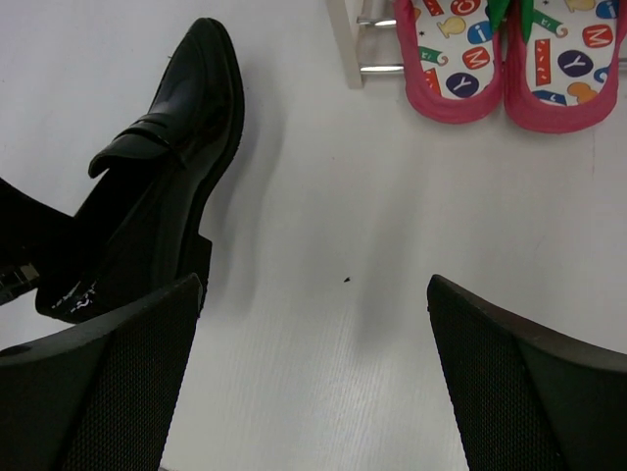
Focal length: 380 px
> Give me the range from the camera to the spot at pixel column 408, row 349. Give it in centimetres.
35.2 centimetres
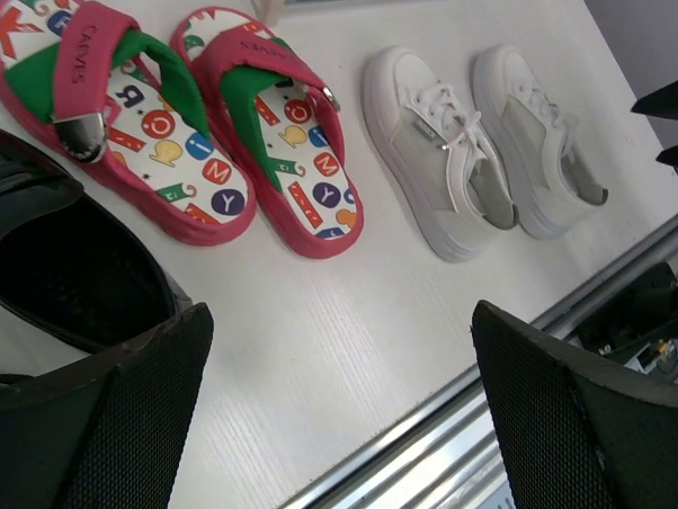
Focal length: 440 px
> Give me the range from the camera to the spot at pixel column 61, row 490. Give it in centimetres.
7.1 centimetres
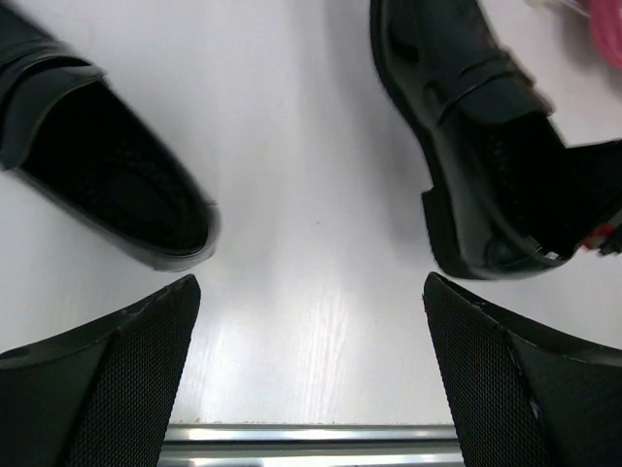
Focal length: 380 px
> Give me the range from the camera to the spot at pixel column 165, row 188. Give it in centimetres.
28.1 centimetres
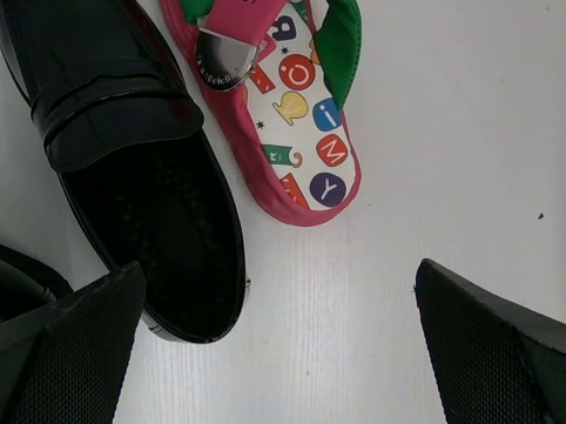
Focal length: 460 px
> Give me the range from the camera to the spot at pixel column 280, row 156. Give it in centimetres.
31.8 centimetres
